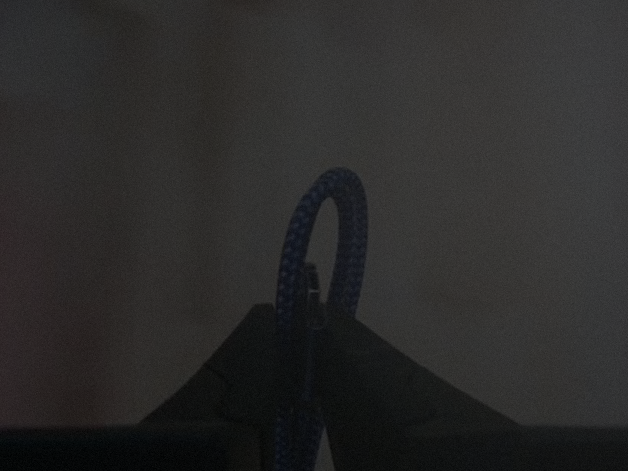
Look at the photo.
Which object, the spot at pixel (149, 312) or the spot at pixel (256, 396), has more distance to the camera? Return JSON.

{"answer": "spot at pixel (149, 312)"}

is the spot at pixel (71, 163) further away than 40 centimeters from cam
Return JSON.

{"answer": false}

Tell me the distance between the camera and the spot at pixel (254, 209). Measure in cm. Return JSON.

{"answer_cm": 21.8}

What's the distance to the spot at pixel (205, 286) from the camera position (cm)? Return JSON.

{"answer_cm": 21.1}

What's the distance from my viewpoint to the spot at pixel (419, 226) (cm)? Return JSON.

{"answer_cm": 22.3}

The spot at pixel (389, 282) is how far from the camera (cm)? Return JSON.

{"answer_cm": 21.8}

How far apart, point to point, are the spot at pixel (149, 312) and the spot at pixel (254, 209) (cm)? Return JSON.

{"answer_cm": 6.5}

